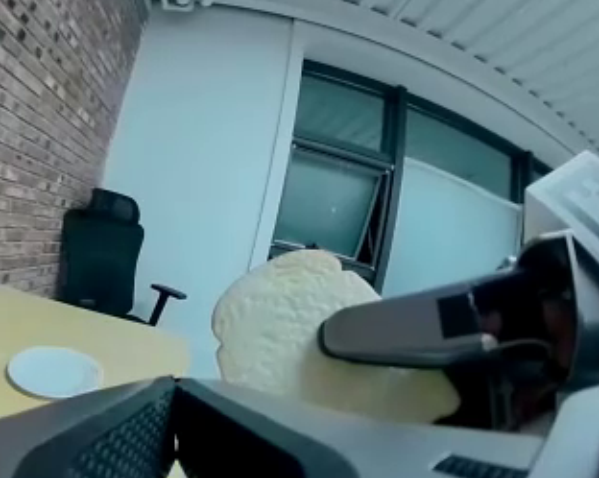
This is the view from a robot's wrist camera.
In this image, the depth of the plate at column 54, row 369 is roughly 0.3 m.
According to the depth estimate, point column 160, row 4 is 1.7 m from the camera.
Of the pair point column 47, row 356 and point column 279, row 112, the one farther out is point column 279, row 112.
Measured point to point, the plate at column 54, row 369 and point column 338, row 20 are 2.6 m apart.
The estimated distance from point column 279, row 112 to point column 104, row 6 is 1.3 m.
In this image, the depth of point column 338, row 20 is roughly 2.0 m.
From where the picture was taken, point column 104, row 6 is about 1.0 m away.
